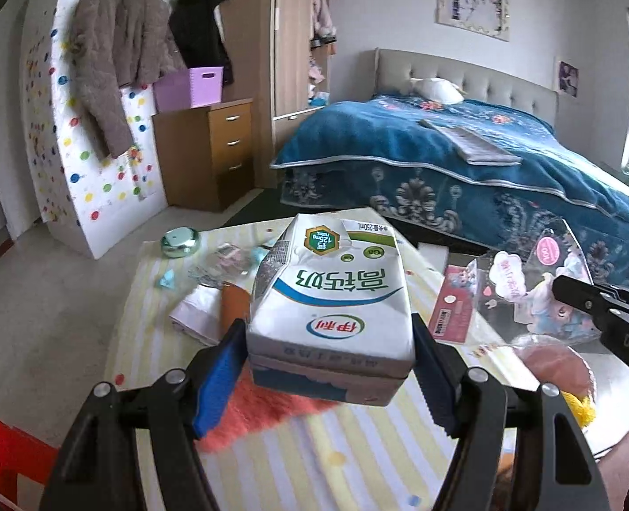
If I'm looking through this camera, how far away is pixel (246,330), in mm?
approximately 99 mm

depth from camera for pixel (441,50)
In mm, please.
approximately 1737 mm

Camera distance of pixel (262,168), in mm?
approximately 1614 mm

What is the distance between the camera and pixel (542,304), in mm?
approximately 144 mm

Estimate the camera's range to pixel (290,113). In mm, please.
approximately 1631 mm

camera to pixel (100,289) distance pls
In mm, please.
approximately 923 mm

